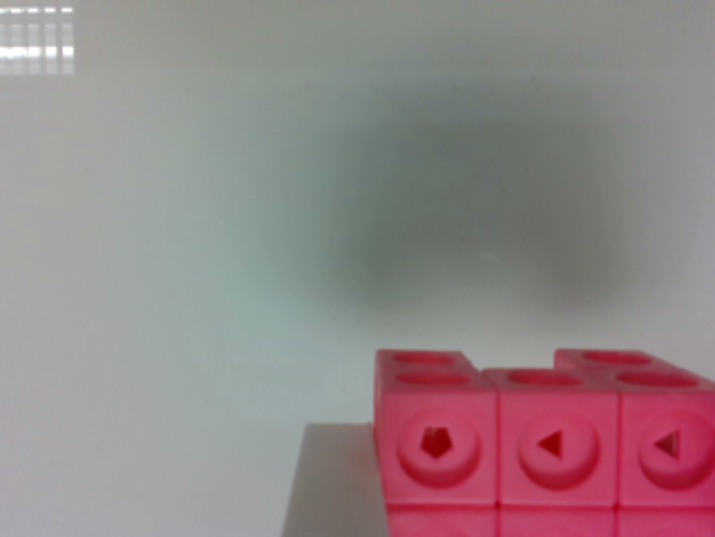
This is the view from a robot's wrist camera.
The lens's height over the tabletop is 19 cm.
